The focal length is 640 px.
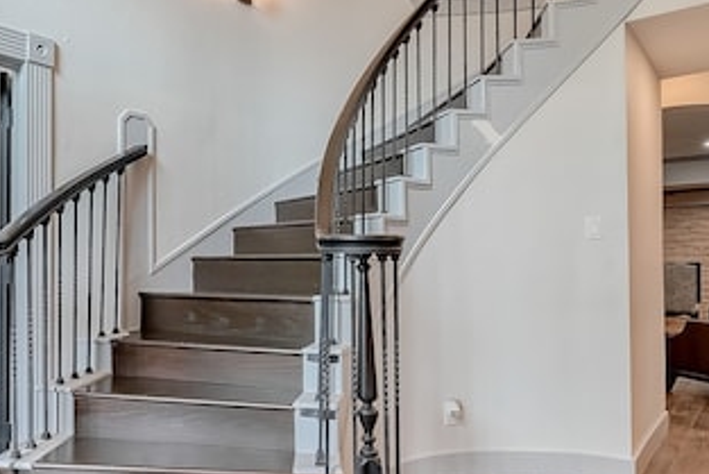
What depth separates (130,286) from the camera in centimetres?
311

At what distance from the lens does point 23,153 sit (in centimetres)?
267

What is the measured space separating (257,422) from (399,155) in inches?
73.3

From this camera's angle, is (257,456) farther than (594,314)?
No

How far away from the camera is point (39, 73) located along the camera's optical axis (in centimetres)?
273

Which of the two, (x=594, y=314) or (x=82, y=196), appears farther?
(x=594, y=314)

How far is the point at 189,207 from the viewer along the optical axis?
11.4 feet

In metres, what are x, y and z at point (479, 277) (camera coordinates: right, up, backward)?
(0.59, -0.21, -3.40)

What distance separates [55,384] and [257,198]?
1832mm

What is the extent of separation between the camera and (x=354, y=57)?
4502 mm

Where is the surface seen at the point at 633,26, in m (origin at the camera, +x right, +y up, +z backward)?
(1.30, 1.02, -3.51)

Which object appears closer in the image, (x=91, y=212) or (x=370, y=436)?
(x=370, y=436)

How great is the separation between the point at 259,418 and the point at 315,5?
297 centimetres

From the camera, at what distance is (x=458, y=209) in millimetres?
3397

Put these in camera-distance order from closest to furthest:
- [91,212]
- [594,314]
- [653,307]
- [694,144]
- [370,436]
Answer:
[370,436], [91,212], [594,314], [653,307], [694,144]

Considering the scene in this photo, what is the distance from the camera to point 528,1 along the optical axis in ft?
18.8

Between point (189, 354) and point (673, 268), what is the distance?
769 centimetres

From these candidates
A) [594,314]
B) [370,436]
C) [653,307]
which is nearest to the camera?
[370,436]

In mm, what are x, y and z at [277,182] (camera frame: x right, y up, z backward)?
(-513, 343, -4062)

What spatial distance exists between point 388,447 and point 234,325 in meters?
0.88

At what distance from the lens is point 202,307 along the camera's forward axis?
3.03m

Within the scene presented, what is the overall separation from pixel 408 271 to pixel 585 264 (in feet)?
2.87

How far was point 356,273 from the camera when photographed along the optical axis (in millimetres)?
2016
